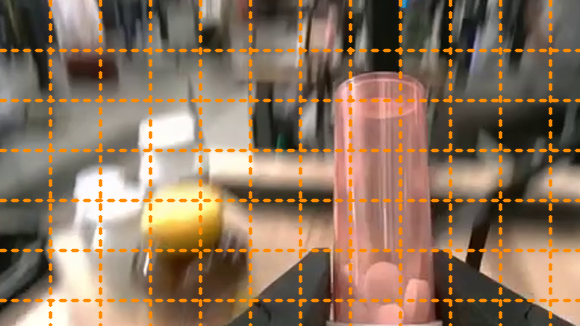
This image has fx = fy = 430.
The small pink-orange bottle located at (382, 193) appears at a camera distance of 3.6 inches.
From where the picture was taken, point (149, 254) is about 10.7 inches away.
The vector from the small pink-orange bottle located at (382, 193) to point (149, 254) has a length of 8.4 inches.
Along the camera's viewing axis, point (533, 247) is 19.6 inches out.
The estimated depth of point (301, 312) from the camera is 2.7 inches.
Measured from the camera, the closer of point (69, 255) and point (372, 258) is point (372, 258).
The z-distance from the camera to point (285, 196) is 25.1 inches.
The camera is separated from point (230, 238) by 10.9 inches.
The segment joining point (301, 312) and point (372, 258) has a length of 1.0 inches.
